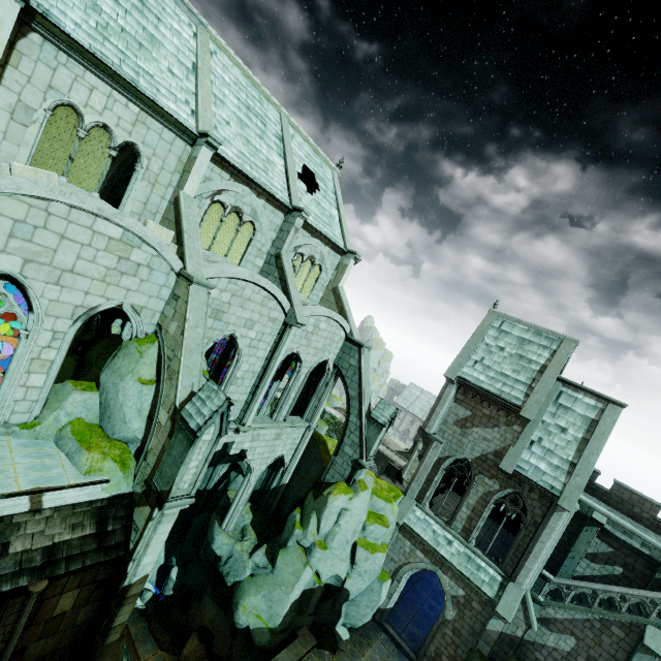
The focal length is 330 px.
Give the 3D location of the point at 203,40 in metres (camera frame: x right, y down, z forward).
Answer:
(-6.04, -13.84, 15.79)

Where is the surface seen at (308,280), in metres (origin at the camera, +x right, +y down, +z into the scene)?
(-1.65, -3.71, 24.48)

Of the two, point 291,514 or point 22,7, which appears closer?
point 22,7

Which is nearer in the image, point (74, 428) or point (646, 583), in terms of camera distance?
point (74, 428)

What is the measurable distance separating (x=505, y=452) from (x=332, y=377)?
445 inches

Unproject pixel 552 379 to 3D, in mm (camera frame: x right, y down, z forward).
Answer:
(13144, 2911, 19609)

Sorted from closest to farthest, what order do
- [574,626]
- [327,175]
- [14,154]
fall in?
[14,154]
[574,626]
[327,175]

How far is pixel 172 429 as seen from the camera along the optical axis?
9992 mm

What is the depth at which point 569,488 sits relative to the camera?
17594 millimetres

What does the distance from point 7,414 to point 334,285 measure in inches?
679

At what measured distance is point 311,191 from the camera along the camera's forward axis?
2614cm

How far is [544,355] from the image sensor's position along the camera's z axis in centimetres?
2069

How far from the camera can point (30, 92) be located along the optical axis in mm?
9930

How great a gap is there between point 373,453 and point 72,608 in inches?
559

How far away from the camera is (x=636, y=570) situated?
17906mm

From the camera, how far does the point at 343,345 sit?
2123cm

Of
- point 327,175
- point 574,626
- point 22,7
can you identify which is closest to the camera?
point 22,7

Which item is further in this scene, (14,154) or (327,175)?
(327,175)

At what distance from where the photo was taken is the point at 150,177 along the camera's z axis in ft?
42.5

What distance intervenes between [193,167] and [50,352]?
842 centimetres

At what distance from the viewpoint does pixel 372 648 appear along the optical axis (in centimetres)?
1917

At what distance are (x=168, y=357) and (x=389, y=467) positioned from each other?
20.9 meters

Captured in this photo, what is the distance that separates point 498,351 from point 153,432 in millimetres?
20316
